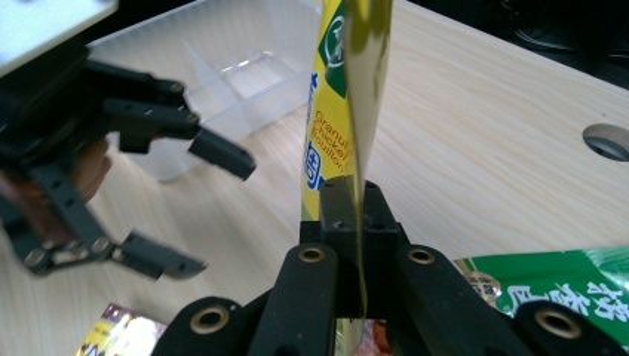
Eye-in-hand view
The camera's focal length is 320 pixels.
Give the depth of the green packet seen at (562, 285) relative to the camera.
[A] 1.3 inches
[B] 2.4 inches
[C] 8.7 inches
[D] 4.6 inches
[C] 8.7 inches
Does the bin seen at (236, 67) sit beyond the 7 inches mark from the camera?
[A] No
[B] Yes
[B] Yes
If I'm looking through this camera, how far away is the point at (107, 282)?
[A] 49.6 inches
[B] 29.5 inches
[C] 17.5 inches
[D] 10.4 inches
[D] 10.4 inches
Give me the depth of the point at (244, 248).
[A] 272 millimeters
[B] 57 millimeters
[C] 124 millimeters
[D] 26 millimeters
[A] 272 millimeters
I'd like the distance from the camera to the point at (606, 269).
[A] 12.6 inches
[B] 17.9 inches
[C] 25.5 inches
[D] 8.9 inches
[D] 8.9 inches
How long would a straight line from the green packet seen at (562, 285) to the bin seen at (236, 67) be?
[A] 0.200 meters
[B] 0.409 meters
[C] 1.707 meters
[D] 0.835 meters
[B] 0.409 meters
